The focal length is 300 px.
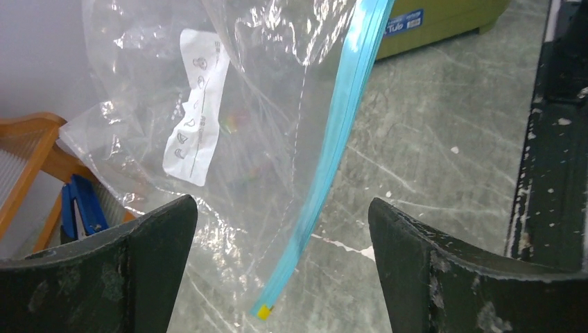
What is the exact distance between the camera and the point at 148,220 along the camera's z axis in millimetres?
106

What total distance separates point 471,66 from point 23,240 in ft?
2.645

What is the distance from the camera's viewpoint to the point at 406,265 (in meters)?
0.097

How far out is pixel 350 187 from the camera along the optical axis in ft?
1.338

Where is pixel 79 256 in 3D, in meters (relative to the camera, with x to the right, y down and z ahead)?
(-0.053, 0.022, 0.073)

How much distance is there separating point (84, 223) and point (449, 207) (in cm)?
51.2

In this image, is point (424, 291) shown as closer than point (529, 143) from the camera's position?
Yes

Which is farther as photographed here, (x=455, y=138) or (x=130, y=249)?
(x=455, y=138)

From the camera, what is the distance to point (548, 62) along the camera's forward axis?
0.413m

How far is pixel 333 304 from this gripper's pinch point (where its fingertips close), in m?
0.240

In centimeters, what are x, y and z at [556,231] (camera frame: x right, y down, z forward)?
(27.7, 6.6, 31.1)

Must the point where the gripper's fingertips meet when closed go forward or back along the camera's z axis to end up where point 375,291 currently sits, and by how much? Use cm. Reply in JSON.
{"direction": "forward", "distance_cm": 18.4}

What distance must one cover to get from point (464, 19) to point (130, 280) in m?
0.529

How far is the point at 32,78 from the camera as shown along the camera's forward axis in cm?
49.8

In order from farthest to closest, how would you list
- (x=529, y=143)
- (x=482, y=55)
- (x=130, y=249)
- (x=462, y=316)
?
(x=482, y=55) → (x=529, y=143) → (x=130, y=249) → (x=462, y=316)

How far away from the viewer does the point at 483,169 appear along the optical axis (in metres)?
0.368

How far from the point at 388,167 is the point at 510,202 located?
0.470ft

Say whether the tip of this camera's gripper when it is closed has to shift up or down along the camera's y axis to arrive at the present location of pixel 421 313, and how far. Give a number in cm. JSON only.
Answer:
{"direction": "down", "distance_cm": 2.4}

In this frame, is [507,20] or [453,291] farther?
[507,20]

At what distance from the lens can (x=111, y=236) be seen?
92 millimetres

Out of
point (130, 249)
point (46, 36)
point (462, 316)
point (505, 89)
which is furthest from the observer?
point (46, 36)

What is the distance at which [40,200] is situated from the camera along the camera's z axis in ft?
1.738

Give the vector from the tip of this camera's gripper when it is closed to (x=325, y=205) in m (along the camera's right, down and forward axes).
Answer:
(0.050, 0.033, 0.256)

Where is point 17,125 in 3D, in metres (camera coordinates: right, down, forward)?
(-0.386, -0.060, 0.415)

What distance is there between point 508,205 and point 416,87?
0.216m

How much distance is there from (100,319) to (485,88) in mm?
502

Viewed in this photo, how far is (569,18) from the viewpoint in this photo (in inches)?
16.58
